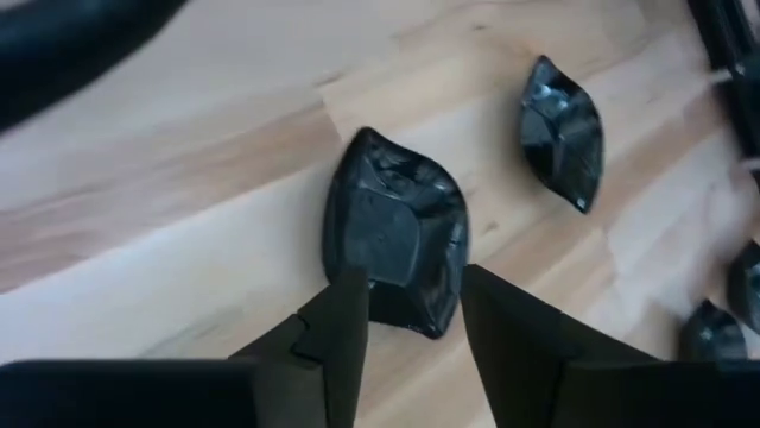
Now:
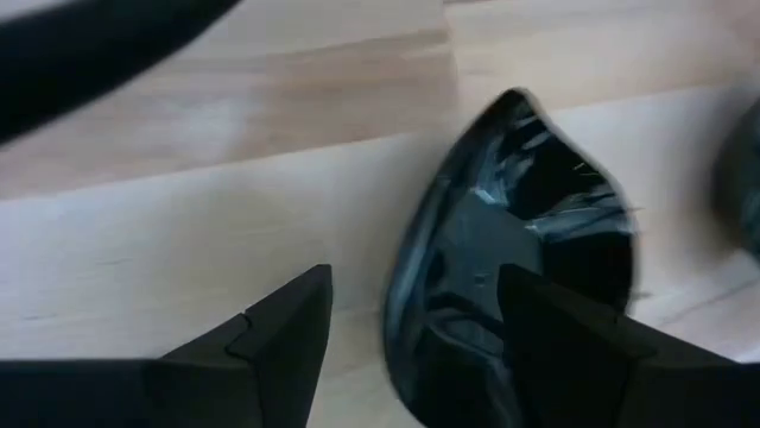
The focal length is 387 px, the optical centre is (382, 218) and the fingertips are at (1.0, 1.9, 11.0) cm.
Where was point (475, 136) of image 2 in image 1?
[347, 158]
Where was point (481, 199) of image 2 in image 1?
[368, 189]
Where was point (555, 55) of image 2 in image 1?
[394, 98]
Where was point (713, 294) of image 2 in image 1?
[538, 216]
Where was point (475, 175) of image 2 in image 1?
[352, 178]
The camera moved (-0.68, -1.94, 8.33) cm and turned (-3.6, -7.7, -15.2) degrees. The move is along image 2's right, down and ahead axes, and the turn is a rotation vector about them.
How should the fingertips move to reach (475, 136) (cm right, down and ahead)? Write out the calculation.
Match in image 1: (347, 158)
Lens distortion: small
Corrected for the turn = (347, 158) rotated by (3.6, 7.7, 15.2) degrees = (419, 133)
Disparity in x = 419 − 475 = -56 px
Pixels from centre = 419 − 382 = 37 px
Depth = (focal length × move right − pixels from centre × move ahead) / disparity = (387 × (-0.68) − 37 × 8.33) / (-56) = (-263.16 − 308.21) / (-56) = -571.37 / (-56) = 10.2 cm
Right of the camera = (x − centre x) × depth / focal length = (475 − 382) × 10.2 / 387 = 2.5 cm
Down from the camera = (y − centre y) × depth / focal length = (136 − 218) × 10.2 / 387 = -2.2 cm
From the fingertips = (right, down, depth) − fingertips = (2.5, -2.2, 10.2) − (1.0, 1.9, 11.0) = (1.5, -4.1, -0.8) cm
Between the fingers? no
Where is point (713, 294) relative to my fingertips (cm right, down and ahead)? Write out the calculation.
Match in image 1: (538, 216)
Lens distortion: small
Corrected for the turn = (538, 216) rotated by (3.6, 7.7, 15.2) degrees = (599, 242)
Disparity in x = 599 − 713 = -114 px
Pixels from centre = 599 − 382 = 217 px
Depth = (focal length × move right − pixels from centre × move ahead) / disparity = (387 × (-0.68) − 217 × 8.33) / (-114) = (-263.16 − 1807.61) / (-114) = -2070.77 / (-114) = 18.2 cm
Right of the camera ≈ 15.8 cm
Down from the camera ≈ 3.6 cm
From the fingertips = (right, down, depth) − fingertips = (15.8, 3.6, 18.2) − (1.0, 1.9, 11.0) = (14.8, 1.7, 7.2) cm
Between the fingers? no
